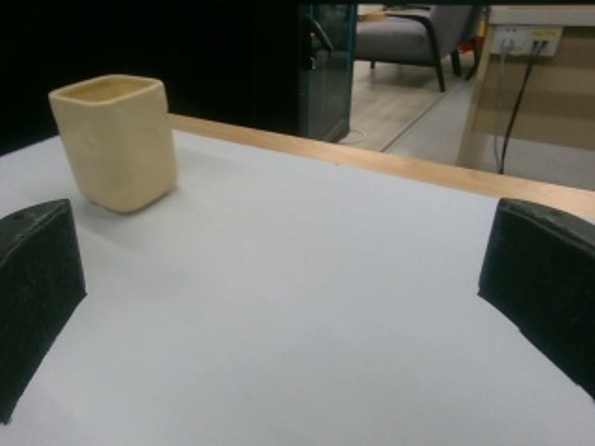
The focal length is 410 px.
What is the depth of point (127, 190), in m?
0.375
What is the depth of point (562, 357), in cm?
7.1
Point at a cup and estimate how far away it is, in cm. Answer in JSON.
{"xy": [114, 140], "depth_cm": 34.8}
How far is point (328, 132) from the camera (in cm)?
201.1
